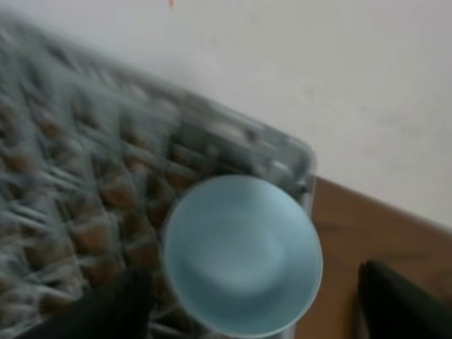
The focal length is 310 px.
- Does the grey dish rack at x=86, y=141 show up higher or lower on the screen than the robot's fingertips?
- higher
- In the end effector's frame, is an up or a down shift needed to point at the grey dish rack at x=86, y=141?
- down
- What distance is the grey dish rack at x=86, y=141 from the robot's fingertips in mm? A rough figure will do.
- 327 millimeters
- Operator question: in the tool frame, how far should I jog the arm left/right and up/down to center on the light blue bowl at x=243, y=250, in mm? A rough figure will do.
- 7 millimeters to the left, then 105 millimeters down
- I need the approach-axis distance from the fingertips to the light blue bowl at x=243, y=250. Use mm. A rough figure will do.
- 134 millimeters
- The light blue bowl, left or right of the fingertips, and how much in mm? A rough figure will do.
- 7 millimeters to the left
